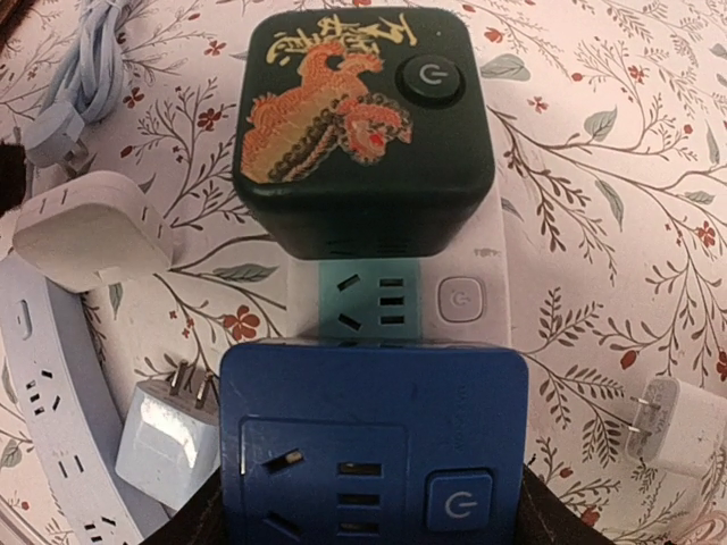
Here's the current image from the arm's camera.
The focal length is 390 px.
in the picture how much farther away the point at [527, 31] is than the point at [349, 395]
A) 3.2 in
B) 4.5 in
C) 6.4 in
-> B)
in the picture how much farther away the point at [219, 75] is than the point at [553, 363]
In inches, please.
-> 1.1 in
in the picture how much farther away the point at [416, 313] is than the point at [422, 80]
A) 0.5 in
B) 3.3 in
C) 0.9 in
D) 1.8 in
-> D)
